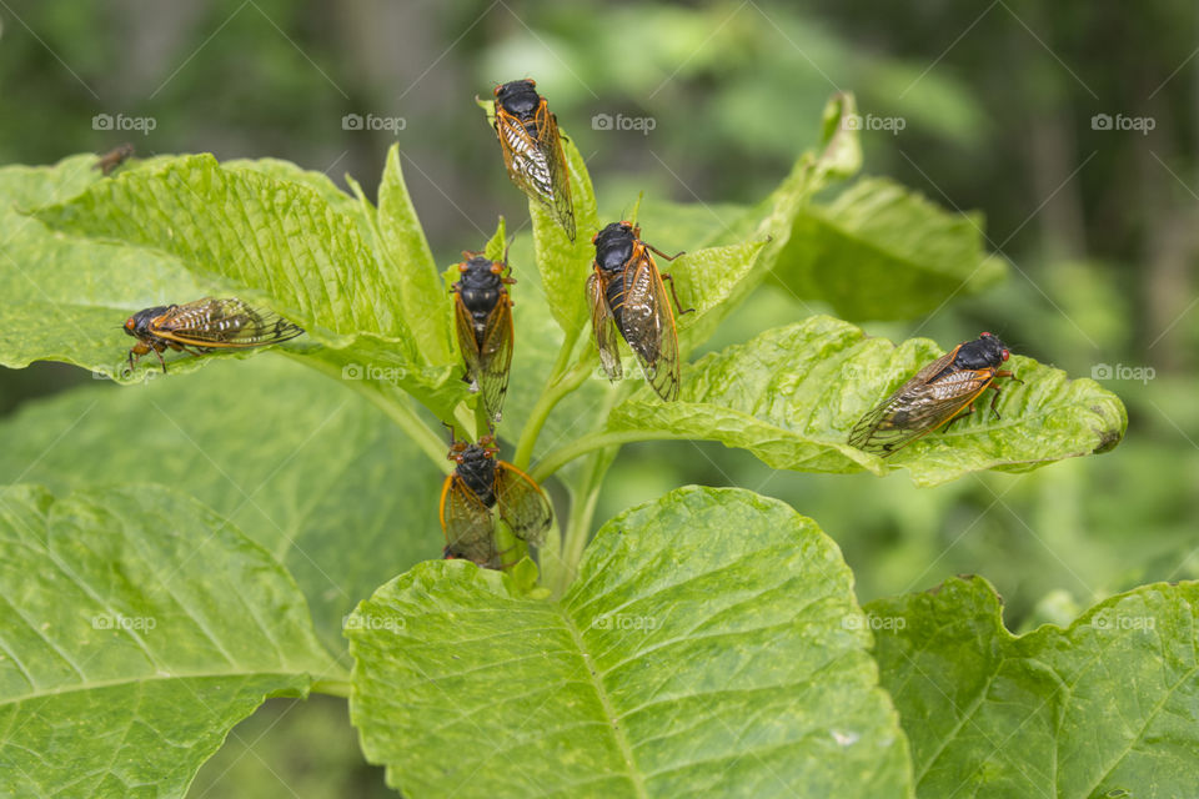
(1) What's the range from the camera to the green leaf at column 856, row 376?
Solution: 28.5 centimetres
